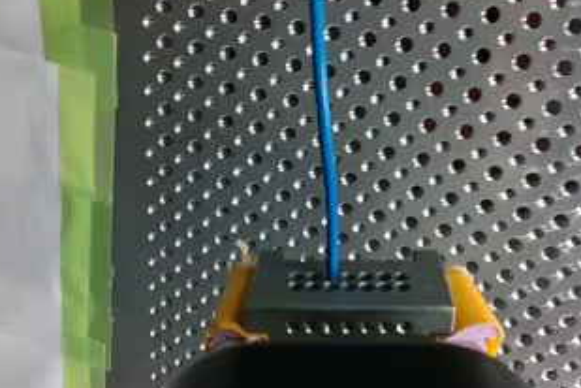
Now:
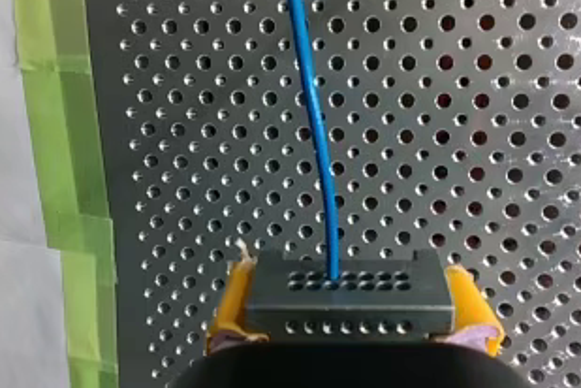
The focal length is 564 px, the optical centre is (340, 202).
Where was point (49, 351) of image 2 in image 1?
[42, 175]
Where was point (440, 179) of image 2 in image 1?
[488, 24]
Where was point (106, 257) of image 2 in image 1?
[106, 77]
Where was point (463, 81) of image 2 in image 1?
out of view
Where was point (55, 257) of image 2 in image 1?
[51, 72]
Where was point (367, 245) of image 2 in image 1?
[393, 94]
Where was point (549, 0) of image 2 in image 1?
out of view
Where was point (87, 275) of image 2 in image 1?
[85, 97]
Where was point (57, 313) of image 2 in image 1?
[51, 135]
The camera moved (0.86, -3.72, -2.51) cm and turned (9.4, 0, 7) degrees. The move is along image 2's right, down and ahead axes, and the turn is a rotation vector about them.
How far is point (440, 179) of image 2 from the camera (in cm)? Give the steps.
Match in image 1: (488, 24)
Lens distortion: small
Without the rotation = (488, 24) rotated by (-9.4, 0, -7) degrees = (466, 106)
Shift in y = 106 − 179 = -73 px
Pixels from centre = 106 − 202 = -96 px
Depth = (focal length × move down − pixels from centre × move ahead) ÷ shift = (564 × (-3.72) − (-96) × (-2.51)) ÷ (-73) = (-2098.08 − 240.96) ÷ (-73) = -2339.04 ÷ (-73) = 32.0 cm
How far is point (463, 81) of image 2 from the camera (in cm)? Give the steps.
Match in image 1: out of view, so can't triangulate
Estimated depth ≈ 31.1 cm
